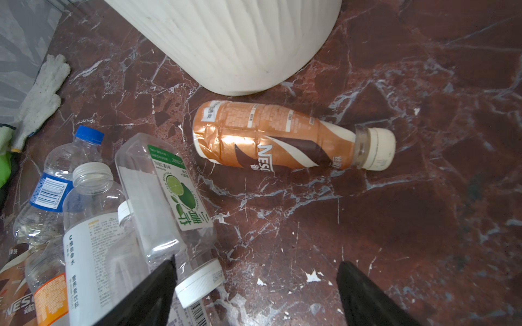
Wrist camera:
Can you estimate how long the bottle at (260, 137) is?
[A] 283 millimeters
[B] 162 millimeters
[B] 162 millimeters
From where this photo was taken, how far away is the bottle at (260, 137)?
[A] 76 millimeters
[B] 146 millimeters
[B] 146 millimeters
